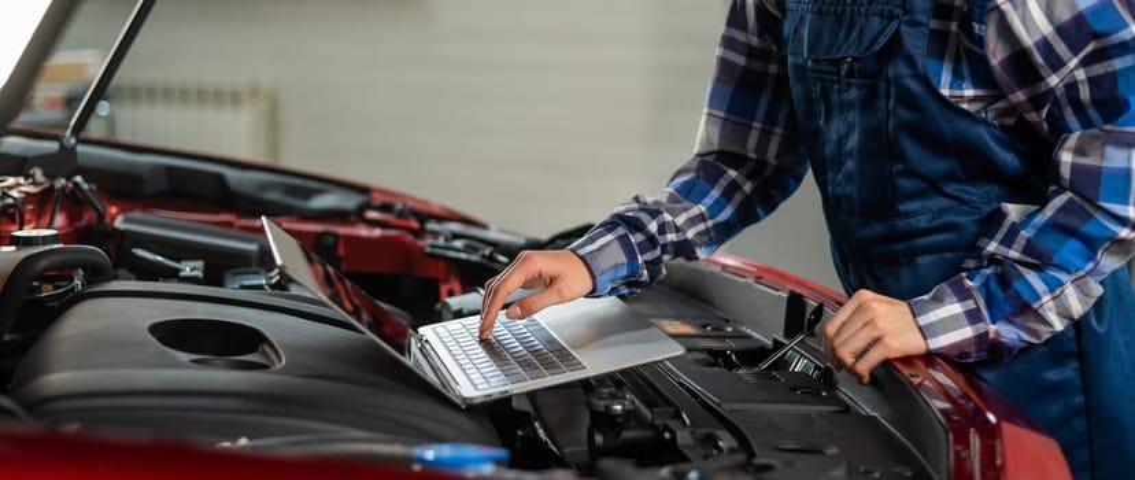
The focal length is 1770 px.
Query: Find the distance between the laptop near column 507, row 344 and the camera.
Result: The laptop near column 507, row 344 sits about 1.98 meters away.
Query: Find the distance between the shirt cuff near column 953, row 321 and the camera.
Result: The shirt cuff near column 953, row 321 sits about 1.88 meters away.
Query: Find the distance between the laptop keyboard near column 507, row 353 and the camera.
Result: The laptop keyboard near column 507, row 353 sits about 1.95 meters away.
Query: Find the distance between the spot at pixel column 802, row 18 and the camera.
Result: The spot at pixel column 802, row 18 sits about 2.15 meters away.
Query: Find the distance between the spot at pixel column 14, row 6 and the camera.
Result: The spot at pixel column 14, row 6 sits about 2.03 meters away.
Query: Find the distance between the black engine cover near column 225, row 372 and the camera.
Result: The black engine cover near column 225, row 372 sits about 1.76 meters away.
